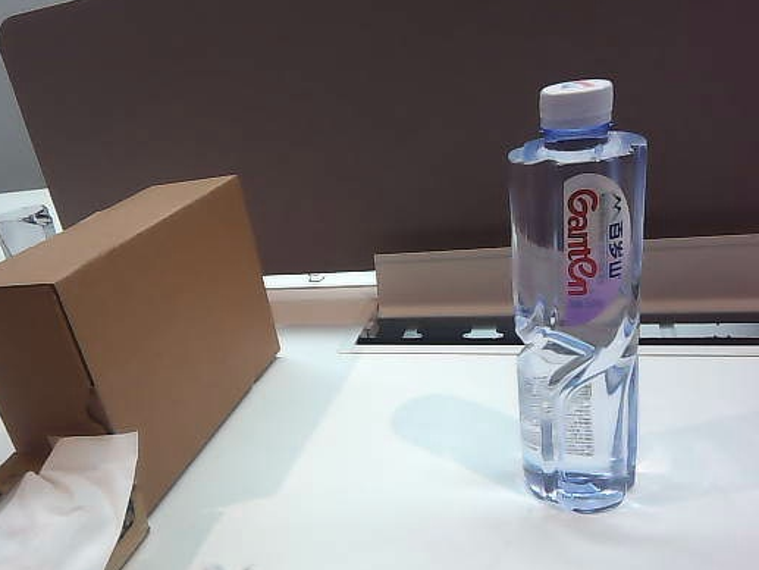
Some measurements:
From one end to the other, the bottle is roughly 23.4 cm.
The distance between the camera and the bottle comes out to 30.2 cm.
